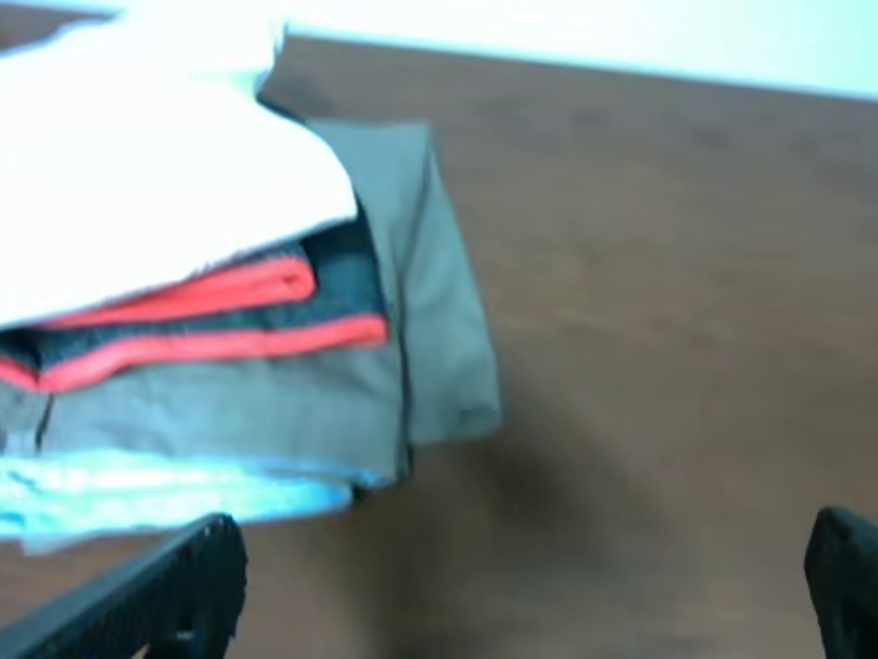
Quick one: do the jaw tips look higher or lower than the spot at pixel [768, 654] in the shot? higher
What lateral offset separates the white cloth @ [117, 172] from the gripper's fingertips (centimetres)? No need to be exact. left: 18
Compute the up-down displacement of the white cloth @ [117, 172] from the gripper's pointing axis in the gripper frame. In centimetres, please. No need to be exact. up: 2
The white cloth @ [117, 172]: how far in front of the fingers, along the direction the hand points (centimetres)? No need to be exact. 20
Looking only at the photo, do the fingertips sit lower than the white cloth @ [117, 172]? yes
